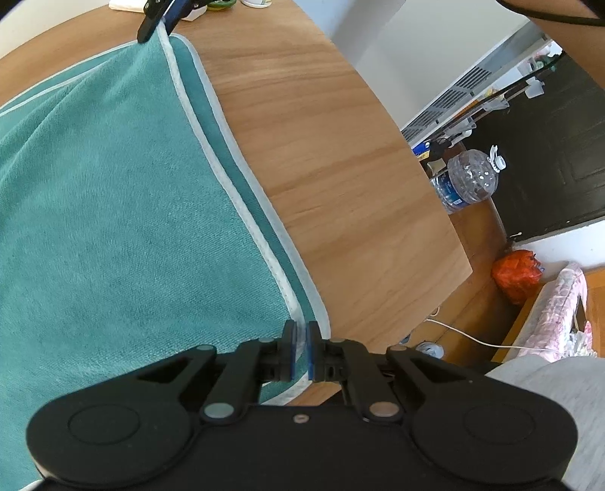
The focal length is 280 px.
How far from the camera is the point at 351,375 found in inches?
2.88

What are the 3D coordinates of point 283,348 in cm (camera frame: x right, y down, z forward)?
(-0.8, 3.5, 10.1)

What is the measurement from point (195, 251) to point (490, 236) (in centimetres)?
203.5

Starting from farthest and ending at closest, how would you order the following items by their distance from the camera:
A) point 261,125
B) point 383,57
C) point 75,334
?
1. point 383,57
2. point 261,125
3. point 75,334

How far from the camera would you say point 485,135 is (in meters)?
1.548

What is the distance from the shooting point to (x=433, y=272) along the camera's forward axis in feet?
0.816

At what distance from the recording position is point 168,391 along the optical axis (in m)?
0.060

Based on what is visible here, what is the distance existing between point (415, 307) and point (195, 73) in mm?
278

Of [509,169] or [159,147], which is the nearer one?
[159,147]

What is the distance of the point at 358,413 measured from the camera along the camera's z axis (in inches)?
2.22

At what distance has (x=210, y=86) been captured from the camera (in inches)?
7.38

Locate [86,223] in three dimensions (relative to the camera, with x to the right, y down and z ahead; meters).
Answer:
(-0.143, -0.021, 0.142)

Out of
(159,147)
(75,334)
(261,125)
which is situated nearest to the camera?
(75,334)

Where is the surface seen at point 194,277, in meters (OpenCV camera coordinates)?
(-0.067, 0.013, 0.162)

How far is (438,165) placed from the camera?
140.9 cm

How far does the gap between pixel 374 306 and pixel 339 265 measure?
0.146 feet

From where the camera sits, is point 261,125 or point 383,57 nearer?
point 261,125

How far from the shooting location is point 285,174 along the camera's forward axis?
0.212 metres

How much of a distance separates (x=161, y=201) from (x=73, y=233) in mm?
68

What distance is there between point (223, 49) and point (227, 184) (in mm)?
165

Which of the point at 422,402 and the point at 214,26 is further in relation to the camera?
the point at 214,26

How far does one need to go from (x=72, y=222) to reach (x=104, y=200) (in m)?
0.029

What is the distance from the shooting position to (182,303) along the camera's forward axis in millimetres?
156
